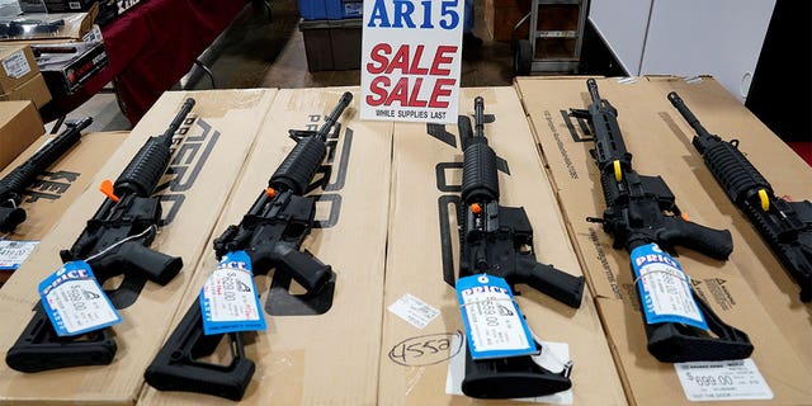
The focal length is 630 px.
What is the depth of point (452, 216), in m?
1.118
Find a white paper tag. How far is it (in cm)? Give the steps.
Pixel: (722, 381)
Opposite edges: (676, 374), (769, 386)
Size in pixels = sqrt((769 - 676)**2 + (386 - 374)**2) = 94 px
Physical size ~ 12.0 cm
Depth = focal length * physical size / size in pixels = 630 * 12.0 / 94 = 80.4 cm
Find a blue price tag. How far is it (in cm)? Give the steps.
Pixel: (665, 288)
Opposite edges: (637, 248), (703, 329)
Size in pixels = sqrt((703 - 637)**2 + (329 - 248)**2) = 104 px
Physical size ~ 14.6 cm
Depth = focal length * physical size / size in pixels = 630 * 14.6 / 104 = 88.4 cm
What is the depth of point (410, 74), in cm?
135.6
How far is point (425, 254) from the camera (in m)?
1.034
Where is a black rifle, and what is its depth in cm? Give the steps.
Pixel: (264, 254)
Opposite edges: (185, 391), (350, 94)
Size in pixels = sqrt((350 - 185)**2 + (391 - 94)**2) = 340 px
Physical size ~ 54.2 cm
Depth = focal length * physical size / size in pixels = 630 * 54.2 / 340 = 100.4 cm
